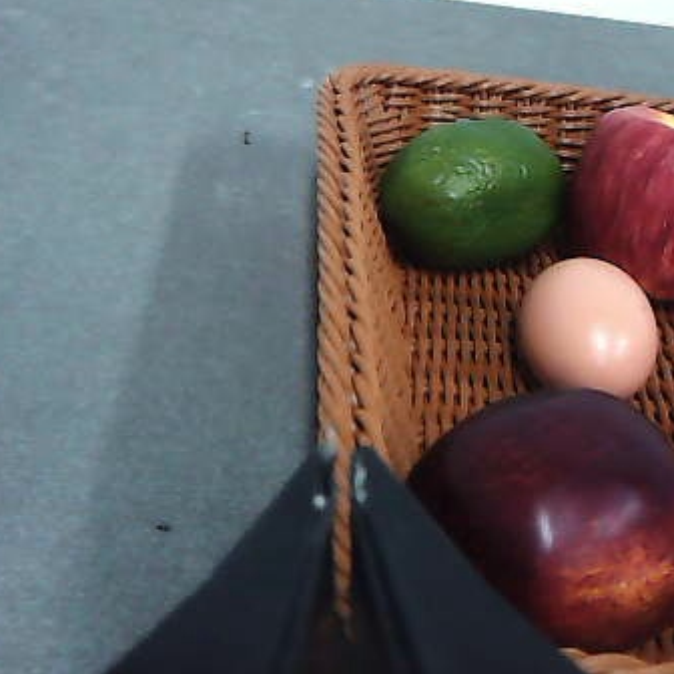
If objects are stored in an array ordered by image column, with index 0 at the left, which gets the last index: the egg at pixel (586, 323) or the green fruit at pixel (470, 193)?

the egg

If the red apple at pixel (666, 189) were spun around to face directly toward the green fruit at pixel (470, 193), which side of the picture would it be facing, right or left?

left

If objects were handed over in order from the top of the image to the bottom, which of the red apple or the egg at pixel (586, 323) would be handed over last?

the egg

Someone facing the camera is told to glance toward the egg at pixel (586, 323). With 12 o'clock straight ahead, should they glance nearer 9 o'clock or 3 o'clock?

9 o'clock

